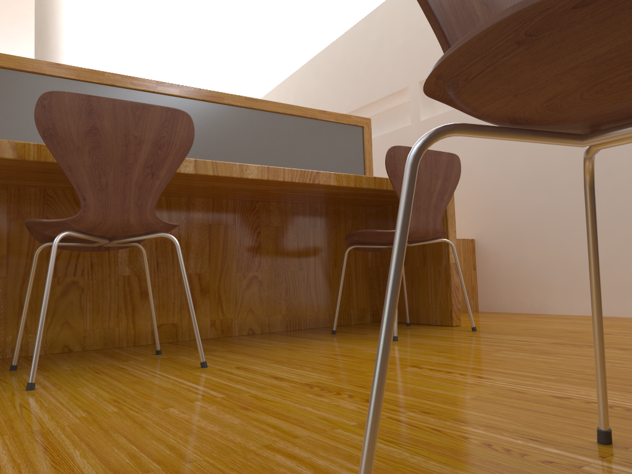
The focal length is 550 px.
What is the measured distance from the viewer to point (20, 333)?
151 centimetres

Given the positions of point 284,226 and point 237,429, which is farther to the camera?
point 284,226

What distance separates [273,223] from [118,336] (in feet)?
2.55

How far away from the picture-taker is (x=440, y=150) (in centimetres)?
339

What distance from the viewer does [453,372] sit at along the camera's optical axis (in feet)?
4.08

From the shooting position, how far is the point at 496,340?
1.78 m

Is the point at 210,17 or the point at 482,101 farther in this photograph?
the point at 210,17

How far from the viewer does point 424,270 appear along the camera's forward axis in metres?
2.43

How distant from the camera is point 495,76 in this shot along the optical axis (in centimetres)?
41

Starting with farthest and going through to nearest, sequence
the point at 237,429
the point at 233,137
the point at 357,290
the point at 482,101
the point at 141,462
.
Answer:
the point at 357,290 → the point at 233,137 → the point at 237,429 → the point at 141,462 → the point at 482,101

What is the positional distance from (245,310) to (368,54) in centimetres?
246

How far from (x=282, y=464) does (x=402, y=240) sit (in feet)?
1.14

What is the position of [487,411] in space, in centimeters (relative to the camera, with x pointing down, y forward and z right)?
(28, 89, 28)

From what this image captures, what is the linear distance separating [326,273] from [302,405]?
1.53 m

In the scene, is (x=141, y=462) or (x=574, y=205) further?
(x=574, y=205)

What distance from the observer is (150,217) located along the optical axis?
4.68 ft

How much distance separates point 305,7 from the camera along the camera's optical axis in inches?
193

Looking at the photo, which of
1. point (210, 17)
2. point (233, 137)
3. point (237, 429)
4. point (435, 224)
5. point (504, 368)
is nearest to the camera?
point (237, 429)

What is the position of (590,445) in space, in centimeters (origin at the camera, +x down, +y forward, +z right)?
(27, 70, 35)

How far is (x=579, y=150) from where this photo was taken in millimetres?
2644

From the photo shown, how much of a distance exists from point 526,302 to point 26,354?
2.32 metres

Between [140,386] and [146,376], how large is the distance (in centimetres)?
12

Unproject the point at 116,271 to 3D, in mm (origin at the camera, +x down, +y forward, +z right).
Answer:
(124, 1974, -720)
